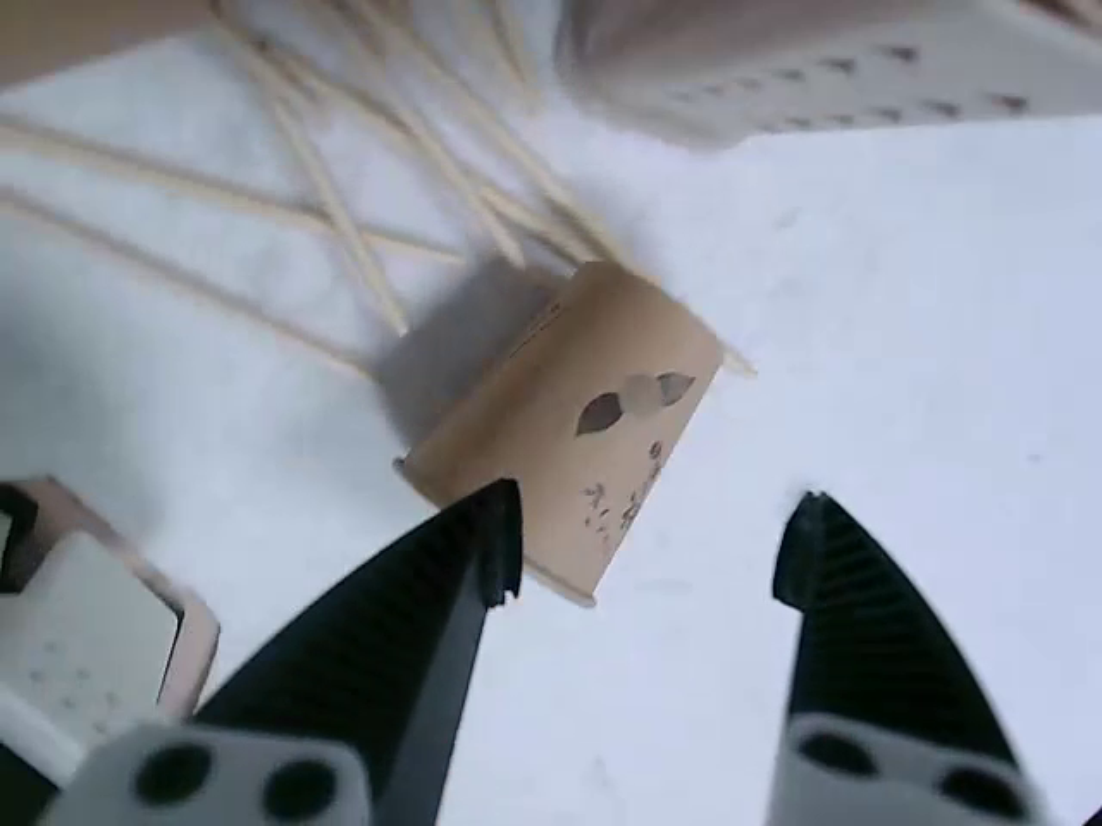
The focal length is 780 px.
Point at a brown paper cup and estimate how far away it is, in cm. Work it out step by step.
Pixel: (588, 405)
Endpoints: (502, 363), (657, 476)
Size in pixels = √((657 - 502)² + (476 - 363)²) = 192 px
Actual size ≈ 5.5 cm
Depth = focal length × actual size / size in pixels = 780 × 5.5 / 192 = 22.3 cm
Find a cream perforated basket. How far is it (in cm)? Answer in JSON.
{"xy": [701, 73], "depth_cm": 18.5}
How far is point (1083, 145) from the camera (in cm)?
31.3
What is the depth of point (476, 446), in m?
0.208
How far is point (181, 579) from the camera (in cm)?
24.3
